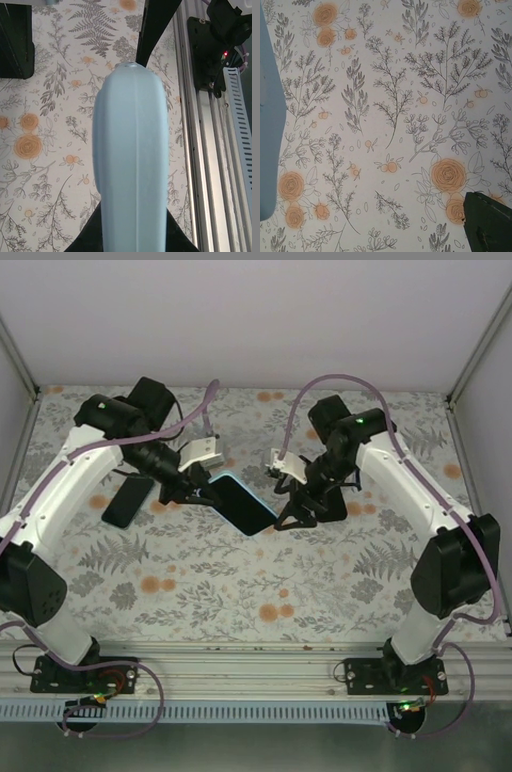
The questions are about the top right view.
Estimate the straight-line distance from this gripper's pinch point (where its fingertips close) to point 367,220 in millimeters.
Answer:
196

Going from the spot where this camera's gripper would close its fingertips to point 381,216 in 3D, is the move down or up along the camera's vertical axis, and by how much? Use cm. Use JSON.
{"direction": "down", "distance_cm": 7.5}

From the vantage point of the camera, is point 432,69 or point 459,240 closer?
point 459,240

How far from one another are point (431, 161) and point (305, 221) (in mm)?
178

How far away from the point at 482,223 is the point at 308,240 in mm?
256

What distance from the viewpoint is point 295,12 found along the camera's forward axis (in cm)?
34.7

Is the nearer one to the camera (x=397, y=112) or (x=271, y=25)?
(x=397, y=112)

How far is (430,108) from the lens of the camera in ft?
0.955

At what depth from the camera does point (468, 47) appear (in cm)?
30.2

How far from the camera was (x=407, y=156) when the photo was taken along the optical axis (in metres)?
0.283

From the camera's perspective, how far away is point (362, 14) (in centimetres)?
33.1

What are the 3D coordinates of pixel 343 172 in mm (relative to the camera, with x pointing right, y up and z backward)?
(-56, -61, -287)

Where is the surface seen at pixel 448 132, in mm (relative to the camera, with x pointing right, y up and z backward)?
(73, -8, -283)

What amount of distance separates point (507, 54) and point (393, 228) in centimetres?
25.0

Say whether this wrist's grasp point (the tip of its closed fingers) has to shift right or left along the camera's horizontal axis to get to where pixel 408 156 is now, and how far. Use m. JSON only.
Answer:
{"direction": "right", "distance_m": 0.037}

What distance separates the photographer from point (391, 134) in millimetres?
290

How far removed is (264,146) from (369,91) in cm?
23.6

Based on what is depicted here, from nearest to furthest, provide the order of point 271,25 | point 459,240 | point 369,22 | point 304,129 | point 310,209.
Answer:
point 459,240, point 310,209, point 304,129, point 369,22, point 271,25

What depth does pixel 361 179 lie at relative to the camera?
28.3cm

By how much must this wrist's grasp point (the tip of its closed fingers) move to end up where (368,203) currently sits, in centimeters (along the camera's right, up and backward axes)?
(-1.2, -6.1, -18.2)

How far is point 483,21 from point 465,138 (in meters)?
0.154

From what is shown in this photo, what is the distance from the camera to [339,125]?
0.300m

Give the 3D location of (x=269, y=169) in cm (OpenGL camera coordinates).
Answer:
(-4.2, -1.6, -7.7)

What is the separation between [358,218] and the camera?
274mm

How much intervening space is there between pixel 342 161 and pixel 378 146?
51 mm

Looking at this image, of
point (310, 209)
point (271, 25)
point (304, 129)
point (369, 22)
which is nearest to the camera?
point (310, 209)

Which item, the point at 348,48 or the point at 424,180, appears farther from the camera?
the point at 348,48
